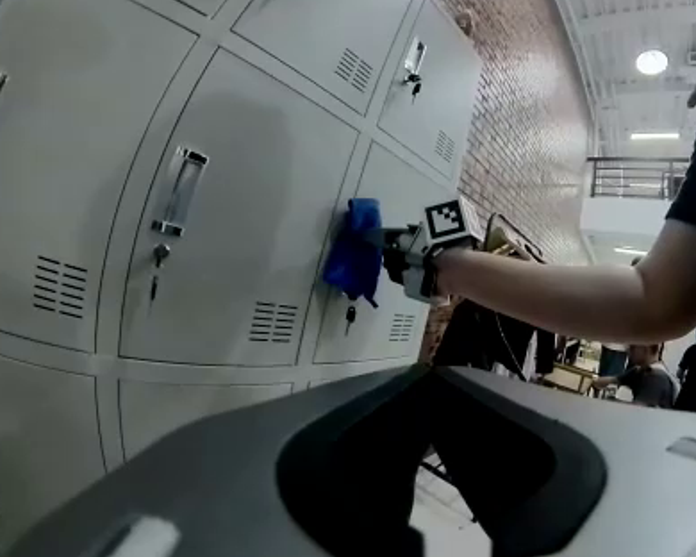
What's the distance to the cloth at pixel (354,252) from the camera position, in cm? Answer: 46.2
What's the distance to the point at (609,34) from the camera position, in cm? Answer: 185.1
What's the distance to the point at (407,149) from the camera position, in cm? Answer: 51.8
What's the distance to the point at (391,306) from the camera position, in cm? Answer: 57.9
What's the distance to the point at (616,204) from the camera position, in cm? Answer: 327.0
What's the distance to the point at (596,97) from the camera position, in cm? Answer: 296.4
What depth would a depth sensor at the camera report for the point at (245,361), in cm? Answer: 42.5
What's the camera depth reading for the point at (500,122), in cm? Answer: 152.2
